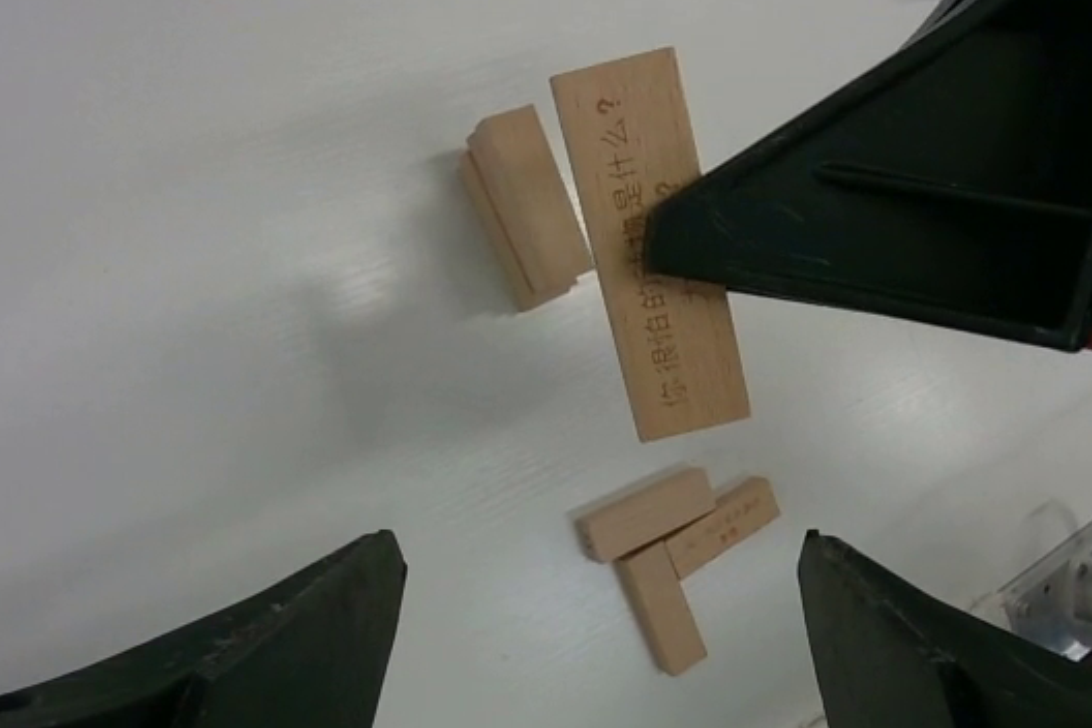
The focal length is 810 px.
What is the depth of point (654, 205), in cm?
16.0
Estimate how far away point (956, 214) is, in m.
0.15
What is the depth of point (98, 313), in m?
0.33
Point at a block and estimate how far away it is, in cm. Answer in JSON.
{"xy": [621, 110], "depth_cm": 15.7}
